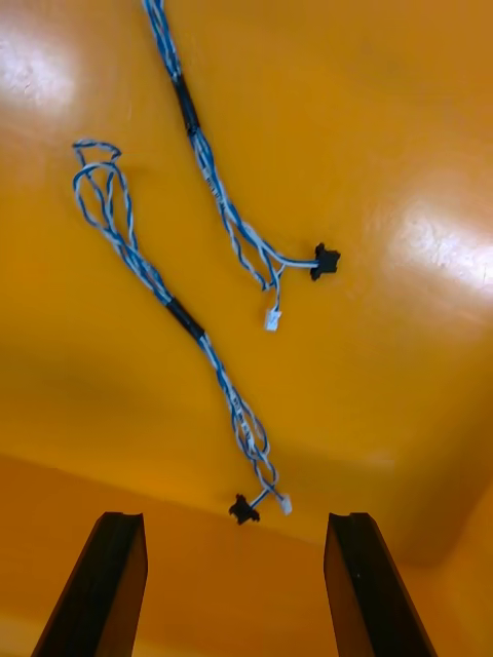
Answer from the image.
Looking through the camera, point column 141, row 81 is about 0.146 meters away.
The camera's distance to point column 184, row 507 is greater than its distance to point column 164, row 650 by 0.051 meters.
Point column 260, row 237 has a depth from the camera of 0.164 meters.
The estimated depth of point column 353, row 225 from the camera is 0.165 meters.
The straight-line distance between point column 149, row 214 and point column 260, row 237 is 0.045 meters.
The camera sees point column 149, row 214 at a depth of 0.158 meters.
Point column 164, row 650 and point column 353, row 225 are 0.174 meters apart.
